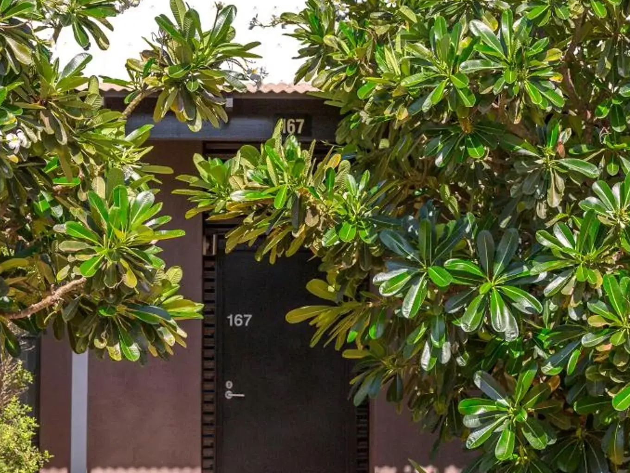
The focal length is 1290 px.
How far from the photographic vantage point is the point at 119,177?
6181 millimetres

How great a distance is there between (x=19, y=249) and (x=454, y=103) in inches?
94.9

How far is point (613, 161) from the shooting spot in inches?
288

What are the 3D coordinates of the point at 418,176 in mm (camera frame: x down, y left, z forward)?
(-361, -625, 7804)

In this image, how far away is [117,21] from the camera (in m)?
10.4

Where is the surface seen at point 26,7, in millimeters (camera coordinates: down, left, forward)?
(-1044, 1316, 5848)

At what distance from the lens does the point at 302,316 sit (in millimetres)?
8032

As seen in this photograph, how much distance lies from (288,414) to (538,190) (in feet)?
12.9

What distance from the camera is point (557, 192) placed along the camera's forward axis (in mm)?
7170

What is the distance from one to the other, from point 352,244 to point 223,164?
88cm

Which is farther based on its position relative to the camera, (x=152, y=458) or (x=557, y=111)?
(x=152, y=458)

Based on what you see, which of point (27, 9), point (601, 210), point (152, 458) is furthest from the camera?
point (152, 458)

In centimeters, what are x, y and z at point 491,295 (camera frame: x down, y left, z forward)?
(32, -95, 697)

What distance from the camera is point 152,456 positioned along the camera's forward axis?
9.94 m

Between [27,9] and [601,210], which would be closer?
[27,9]

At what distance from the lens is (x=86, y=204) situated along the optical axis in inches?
249

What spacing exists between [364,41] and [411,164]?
816 mm

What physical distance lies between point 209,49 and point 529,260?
2.10m

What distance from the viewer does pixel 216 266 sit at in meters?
10.4

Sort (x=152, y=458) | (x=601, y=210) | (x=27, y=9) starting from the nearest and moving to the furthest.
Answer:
(x=27, y=9), (x=601, y=210), (x=152, y=458)

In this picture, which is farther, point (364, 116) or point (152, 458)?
point (152, 458)

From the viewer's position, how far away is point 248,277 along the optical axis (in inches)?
413

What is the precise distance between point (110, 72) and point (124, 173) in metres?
3.51
